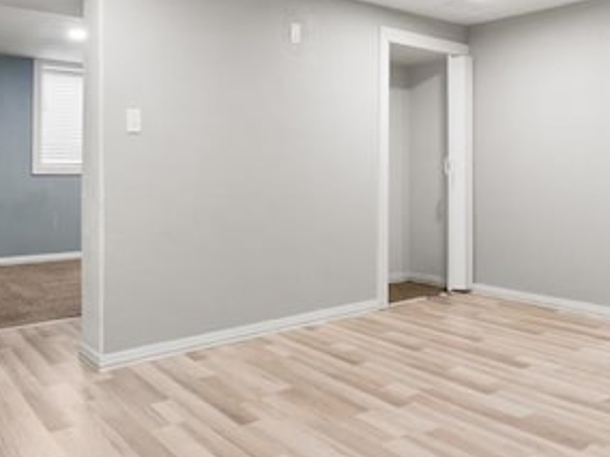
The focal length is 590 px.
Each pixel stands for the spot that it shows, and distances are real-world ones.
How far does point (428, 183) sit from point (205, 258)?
2877mm

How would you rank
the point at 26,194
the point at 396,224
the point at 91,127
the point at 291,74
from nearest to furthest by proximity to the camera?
1. the point at 91,127
2. the point at 291,74
3. the point at 396,224
4. the point at 26,194

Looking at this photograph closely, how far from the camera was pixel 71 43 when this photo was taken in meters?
6.23

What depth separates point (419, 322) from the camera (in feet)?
14.0

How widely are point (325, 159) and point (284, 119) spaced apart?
0.45 m

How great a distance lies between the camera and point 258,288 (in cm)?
392

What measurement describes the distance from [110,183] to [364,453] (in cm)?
191

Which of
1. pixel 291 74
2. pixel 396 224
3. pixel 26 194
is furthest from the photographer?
pixel 26 194

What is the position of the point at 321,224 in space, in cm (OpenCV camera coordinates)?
(11, -5, 424)

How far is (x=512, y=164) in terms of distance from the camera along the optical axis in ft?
16.1

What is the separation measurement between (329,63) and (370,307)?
1.85 metres

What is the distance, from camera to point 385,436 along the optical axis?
246cm

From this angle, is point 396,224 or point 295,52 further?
point 396,224

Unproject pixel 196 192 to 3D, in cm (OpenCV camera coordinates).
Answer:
(-66, -23, 357)

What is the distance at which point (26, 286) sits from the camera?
5607 mm

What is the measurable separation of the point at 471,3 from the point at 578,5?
825mm

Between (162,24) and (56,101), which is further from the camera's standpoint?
(56,101)

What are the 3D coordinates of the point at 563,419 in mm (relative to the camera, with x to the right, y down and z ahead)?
(1099, 800, 2637)

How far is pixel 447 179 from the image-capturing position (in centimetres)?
529

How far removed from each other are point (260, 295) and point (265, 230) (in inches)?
16.5

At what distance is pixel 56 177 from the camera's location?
23.8 ft

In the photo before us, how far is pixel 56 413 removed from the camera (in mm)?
2676
